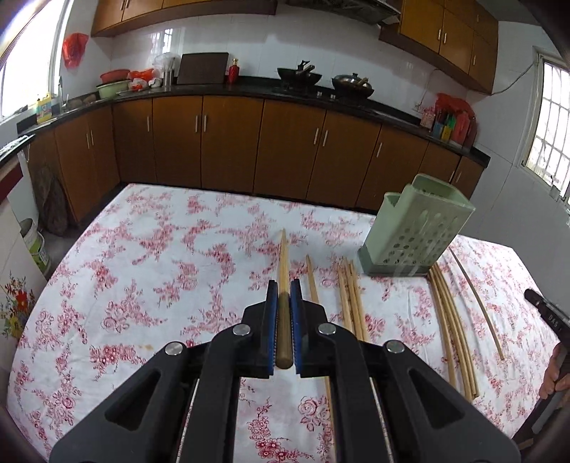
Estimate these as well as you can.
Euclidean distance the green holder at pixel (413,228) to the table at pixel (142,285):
0.33 m.
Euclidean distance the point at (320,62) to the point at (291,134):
0.82 m.
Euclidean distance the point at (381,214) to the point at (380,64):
1.90 m.
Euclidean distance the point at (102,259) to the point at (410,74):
2.30 m.
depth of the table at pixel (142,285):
0.21 m.
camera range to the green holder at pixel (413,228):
0.24 m.
